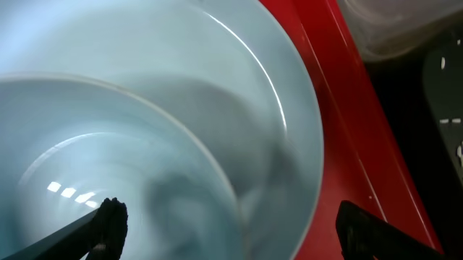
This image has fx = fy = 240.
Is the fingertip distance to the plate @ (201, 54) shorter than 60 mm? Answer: no
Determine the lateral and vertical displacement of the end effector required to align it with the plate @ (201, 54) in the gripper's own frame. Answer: 15 mm left, 54 mm up
